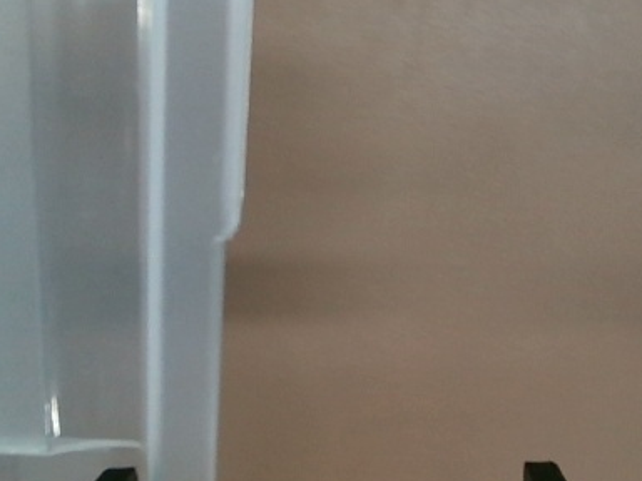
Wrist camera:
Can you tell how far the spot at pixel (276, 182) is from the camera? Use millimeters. 297 mm
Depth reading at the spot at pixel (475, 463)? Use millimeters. 345 mm
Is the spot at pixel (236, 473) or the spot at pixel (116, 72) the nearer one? the spot at pixel (116, 72)
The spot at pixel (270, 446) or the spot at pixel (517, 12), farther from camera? the spot at pixel (270, 446)
